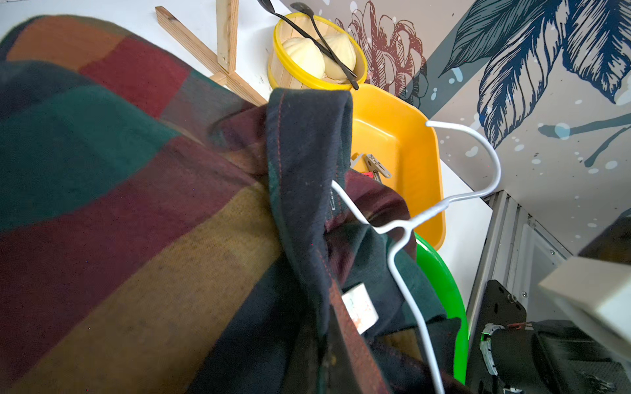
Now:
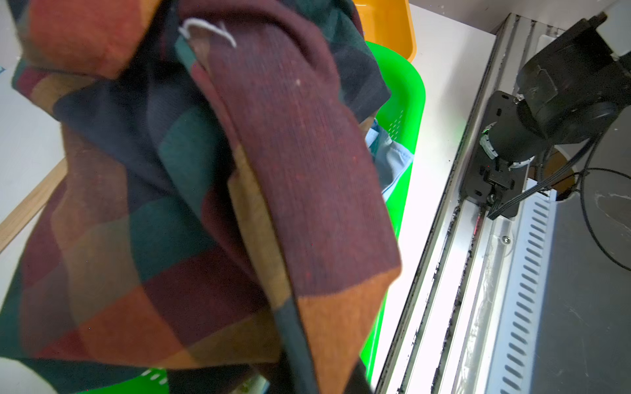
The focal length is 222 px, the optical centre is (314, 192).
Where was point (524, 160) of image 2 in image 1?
[519, 389]
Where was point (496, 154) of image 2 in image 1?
[496, 371]
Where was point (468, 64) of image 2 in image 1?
[471, 236]
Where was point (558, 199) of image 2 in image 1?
out of view
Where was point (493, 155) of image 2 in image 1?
[493, 371]
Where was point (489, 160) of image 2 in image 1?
[488, 375]
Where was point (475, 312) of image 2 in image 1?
out of view
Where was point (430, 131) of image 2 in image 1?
hidden
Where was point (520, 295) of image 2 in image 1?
out of view
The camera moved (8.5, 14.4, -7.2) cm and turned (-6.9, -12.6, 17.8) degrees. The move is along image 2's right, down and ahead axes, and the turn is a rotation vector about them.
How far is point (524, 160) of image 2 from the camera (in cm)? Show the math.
In image 1: (519, 389)
Lens distortion: small, but non-square pixels can throw off triangulation
Depth ≈ 29.9 cm
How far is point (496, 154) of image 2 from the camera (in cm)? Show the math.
In image 1: (496, 371)
Lens distortion: small, but non-square pixels can throw off triangulation
Depth ≈ 30.7 cm
